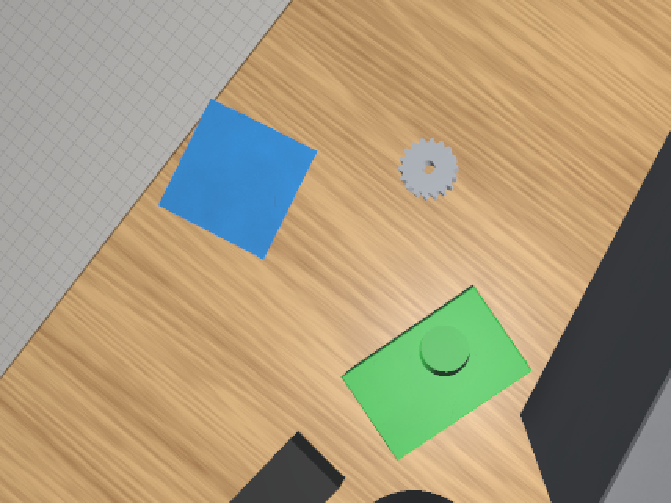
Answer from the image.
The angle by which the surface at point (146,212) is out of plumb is 90 degrees.
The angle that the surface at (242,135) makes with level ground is 0 degrees.
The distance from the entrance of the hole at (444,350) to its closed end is 0.015 m.
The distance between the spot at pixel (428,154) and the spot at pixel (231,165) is 0.111 m.
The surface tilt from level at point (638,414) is 89 degrees.
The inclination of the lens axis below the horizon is 79 degrees.
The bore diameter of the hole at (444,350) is 0.025 m.
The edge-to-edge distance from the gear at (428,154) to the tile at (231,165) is 0.048 m.
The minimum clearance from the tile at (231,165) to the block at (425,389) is 0.077 m.
